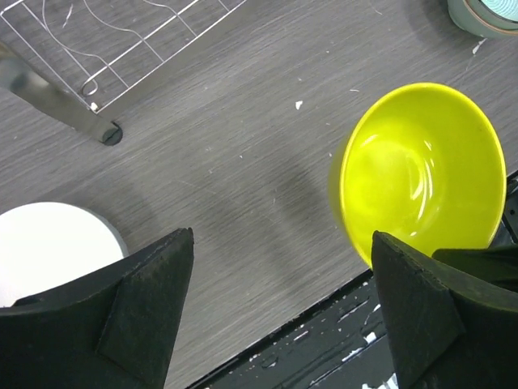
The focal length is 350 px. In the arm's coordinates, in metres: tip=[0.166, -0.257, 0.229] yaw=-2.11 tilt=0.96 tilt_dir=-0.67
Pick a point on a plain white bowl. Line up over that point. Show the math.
Plain white bowl: at (50, 242)
Going straight down, the gripper lands at: (245, 230)
Error right in the picture ~ -0.156 m
Error up in the picture ~ -0.008 m
Picture right, in the arm's axes = (cos(yaw), sin(yaw)) = (cos(-2.11), sin(-2.11)) = (-0.513, -0.858)
Picture up, in the arm's axes = (-sin(yaw), cos(yaw)) = (0.858, -0.513)
Move = error right * picture right + error up * picture up = -0.156 * (-0.513, -0.858) + (-0.008) * (0.858, -0.513) = (0.073, 0.138) m
Goal = tip + move = (0.166, -0.257) + (0.073, 0.138) = (0.239, -0.119) m
Distance to move = sqrt(0.073**2 + 0.138**2) = 0.156 m
Already lined up (within 0.02 m)? 0.156 >= 0.02, so no
